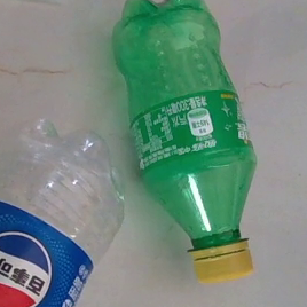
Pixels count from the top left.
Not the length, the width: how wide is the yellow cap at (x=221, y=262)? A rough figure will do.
~16 millimeters
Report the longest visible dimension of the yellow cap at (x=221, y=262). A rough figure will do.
~28 millimeters
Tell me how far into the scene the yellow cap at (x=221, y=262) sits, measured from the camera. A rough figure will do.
~224 millimeters
